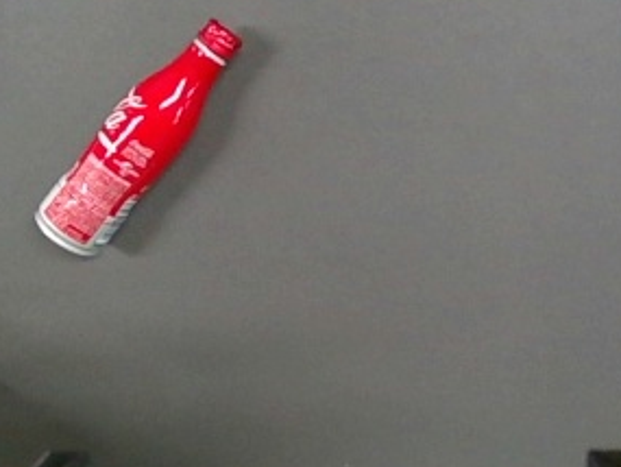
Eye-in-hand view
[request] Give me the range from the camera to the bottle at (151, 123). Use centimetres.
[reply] 56.8 centimetres
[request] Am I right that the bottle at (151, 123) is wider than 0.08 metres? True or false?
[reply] False
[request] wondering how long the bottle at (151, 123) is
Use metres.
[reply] 0.194 metres
